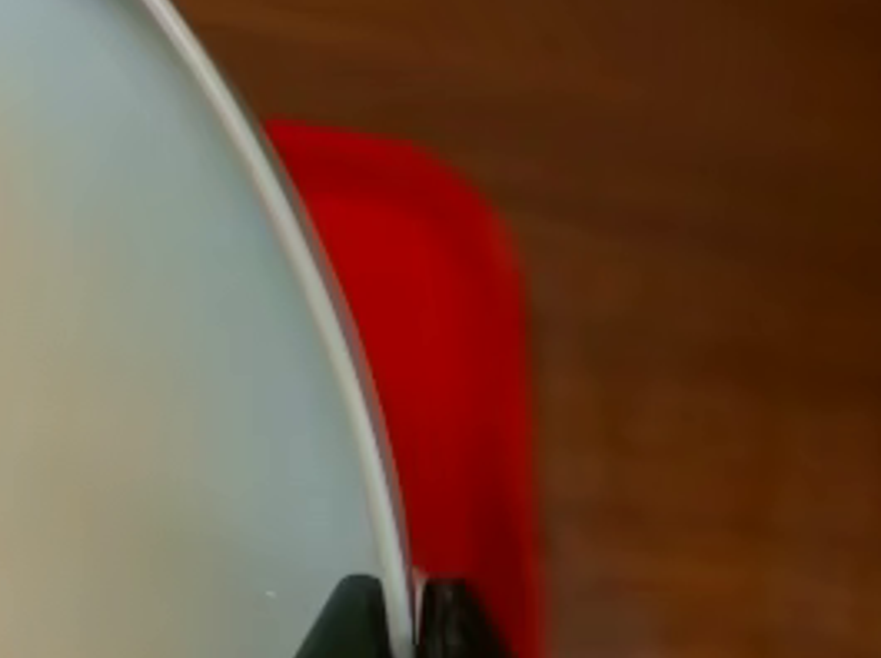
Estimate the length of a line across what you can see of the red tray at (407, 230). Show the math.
Physical span ≈ 16.7 cm
Edge pixels: (370, 137), (543, 647)
Span in pixels = √((543 - 370)² + (647 - 137)²) = 539 px
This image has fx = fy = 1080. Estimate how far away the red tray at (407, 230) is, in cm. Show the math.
Distance from the camera = focal length × physical span / span in pixels = 1080 × 16.7 / 539 = 33.5 cm
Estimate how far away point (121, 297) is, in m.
0.12
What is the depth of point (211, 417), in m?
0.11
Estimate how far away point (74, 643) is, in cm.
11.6
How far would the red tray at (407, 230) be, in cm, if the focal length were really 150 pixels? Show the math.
Distance from the camera = focal length × physical span / span in pixels = 150 × 16.7 / 539 = 4.6 cm
